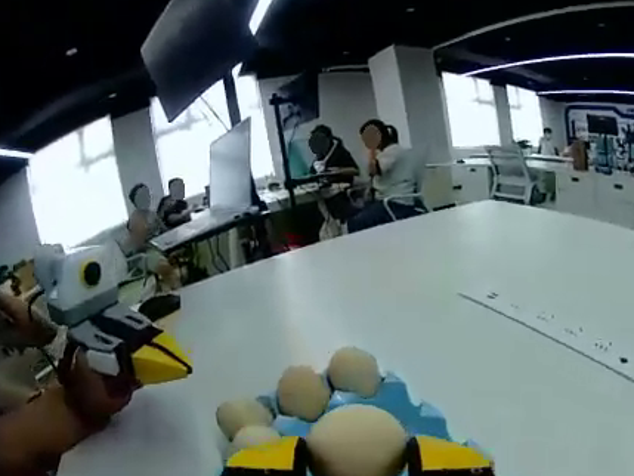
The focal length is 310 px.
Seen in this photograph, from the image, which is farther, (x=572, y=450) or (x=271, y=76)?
(x=271, y=76)

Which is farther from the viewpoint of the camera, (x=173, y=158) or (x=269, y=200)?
(x=173, y=158)

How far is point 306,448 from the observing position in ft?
0.30

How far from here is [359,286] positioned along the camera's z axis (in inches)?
18.98

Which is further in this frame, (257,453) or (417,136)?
(417,136)

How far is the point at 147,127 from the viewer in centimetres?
390.1

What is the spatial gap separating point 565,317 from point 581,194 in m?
2.33

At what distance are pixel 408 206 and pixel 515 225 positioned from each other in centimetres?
142.1

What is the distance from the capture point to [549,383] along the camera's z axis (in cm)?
19.1

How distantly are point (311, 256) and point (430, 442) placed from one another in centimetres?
60.9

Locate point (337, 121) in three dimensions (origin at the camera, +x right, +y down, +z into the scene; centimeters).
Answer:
(27.2, -181.3, 460.0)

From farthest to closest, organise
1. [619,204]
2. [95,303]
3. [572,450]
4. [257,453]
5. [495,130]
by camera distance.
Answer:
[495,130], [619,204], [95,303], [572,450], [257,453]

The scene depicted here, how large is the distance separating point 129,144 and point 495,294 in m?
4.85

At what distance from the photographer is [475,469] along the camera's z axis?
0.06 meters

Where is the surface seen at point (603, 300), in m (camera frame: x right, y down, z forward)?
(0.372, 0.063, 0.273)

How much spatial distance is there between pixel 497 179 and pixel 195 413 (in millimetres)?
3065

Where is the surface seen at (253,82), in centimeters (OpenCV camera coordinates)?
(-99.6, -235.8, 419.5)

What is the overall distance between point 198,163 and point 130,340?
439.5 cm

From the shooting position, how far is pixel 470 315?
1.084 ft

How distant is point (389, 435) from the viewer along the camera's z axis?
8.8 cm

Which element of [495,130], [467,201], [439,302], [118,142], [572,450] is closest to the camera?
[572,450]

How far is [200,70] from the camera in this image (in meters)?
0.76

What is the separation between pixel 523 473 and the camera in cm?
12.4
